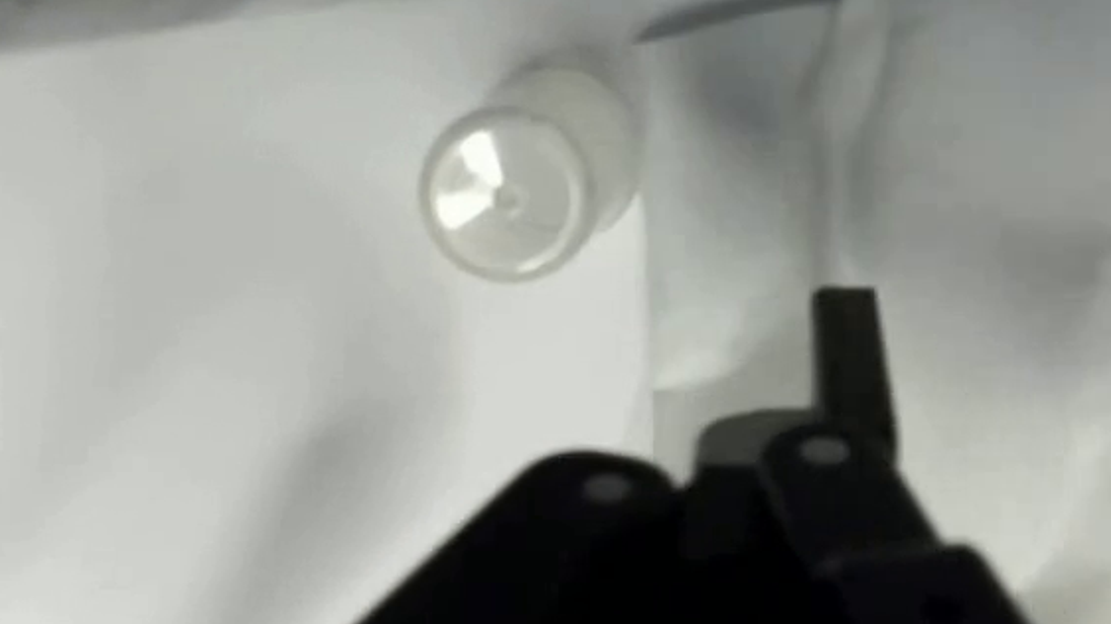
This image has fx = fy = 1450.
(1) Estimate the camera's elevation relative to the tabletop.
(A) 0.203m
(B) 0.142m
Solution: (A) 0.203m
